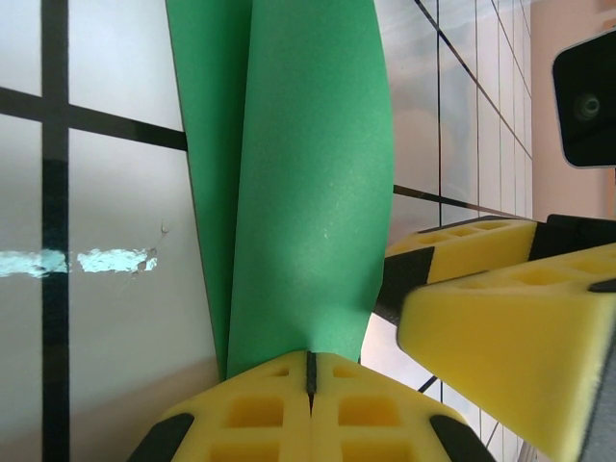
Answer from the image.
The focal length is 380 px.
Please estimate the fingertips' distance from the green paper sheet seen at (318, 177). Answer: 4.8 cm
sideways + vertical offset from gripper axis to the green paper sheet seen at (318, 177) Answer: 0.1 cm right, 4.8 cm up
